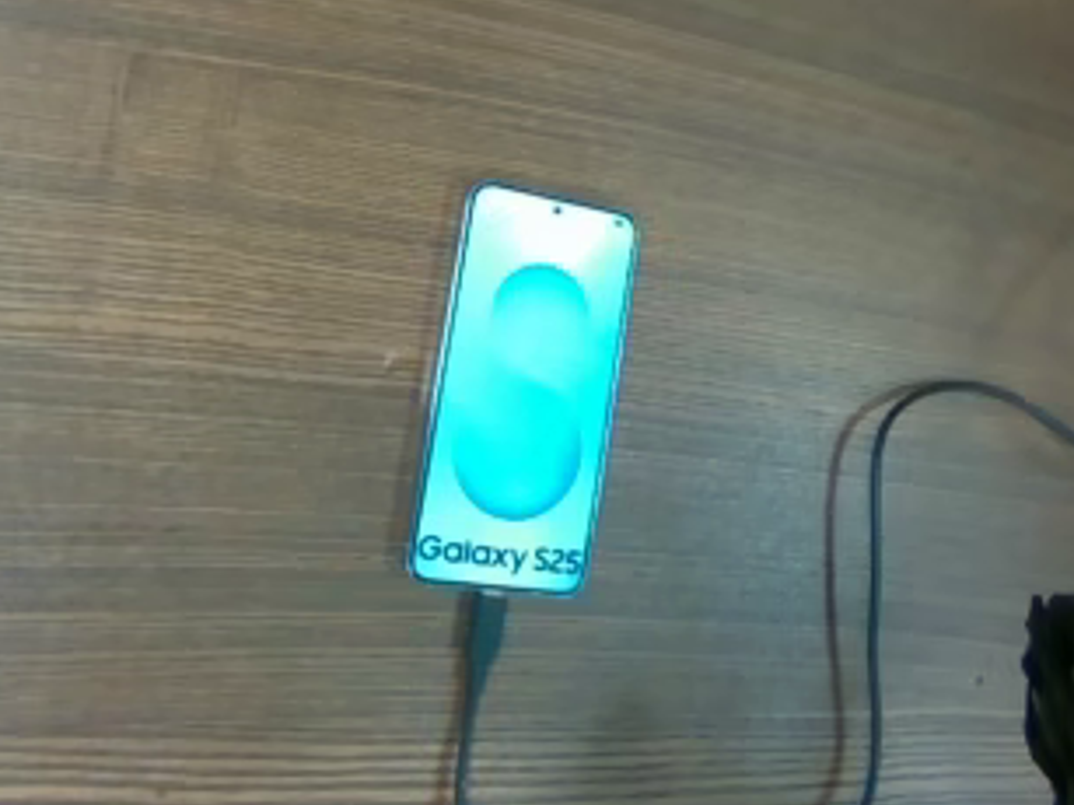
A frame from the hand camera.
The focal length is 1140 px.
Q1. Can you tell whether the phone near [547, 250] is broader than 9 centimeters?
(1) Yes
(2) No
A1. (2) No

